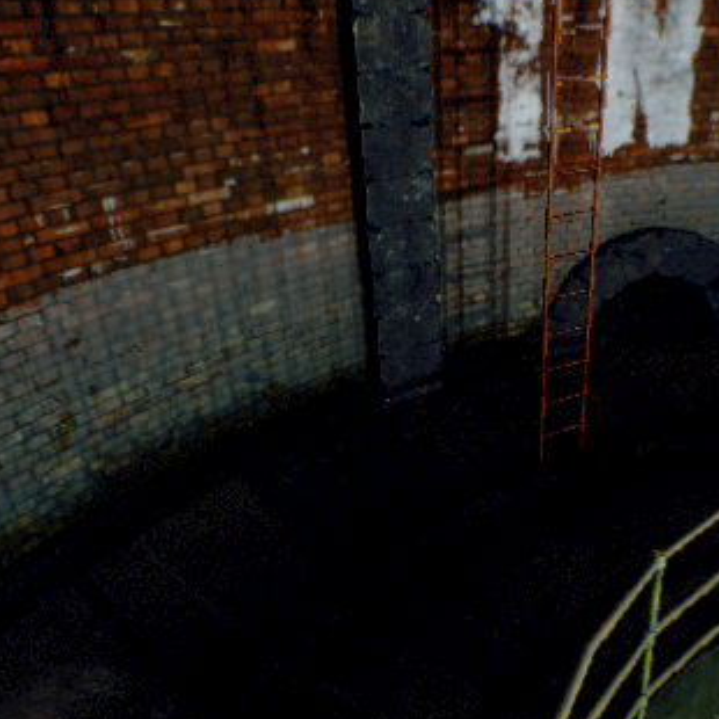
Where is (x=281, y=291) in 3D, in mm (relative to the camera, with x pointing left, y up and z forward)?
(580, 537, 5937)

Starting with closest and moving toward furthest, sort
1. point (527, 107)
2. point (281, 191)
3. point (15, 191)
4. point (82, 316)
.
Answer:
point (15, 191), point (82, 316), point (281, 191), point (527, 107)

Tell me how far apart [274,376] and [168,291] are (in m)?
1.22

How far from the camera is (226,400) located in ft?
19.3

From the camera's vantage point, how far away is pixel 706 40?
6.51 meters

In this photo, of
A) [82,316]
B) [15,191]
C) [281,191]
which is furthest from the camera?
[281,191]

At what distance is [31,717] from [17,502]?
1.25 metres

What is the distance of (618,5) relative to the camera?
631cm

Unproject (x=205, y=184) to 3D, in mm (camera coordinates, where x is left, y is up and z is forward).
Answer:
(1034, 1206, 5275)

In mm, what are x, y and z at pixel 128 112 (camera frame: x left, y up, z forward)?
(1399, 1527, 4792)

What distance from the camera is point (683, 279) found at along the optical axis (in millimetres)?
7435

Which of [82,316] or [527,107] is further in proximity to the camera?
[527,107]

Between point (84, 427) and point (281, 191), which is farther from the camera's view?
point (281, 191)

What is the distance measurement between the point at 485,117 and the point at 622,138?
4.71 feet

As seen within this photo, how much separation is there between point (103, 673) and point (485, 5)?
5574mm

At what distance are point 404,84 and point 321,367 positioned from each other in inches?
93.5

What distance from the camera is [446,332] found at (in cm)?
700

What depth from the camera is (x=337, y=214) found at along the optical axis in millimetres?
6029

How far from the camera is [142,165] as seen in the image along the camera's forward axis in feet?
16.2

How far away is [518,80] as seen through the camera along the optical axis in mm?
6337

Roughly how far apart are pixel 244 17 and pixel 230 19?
0.35 feet

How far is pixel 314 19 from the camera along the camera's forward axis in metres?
5.42

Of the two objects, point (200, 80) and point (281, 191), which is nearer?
point (200, 80)
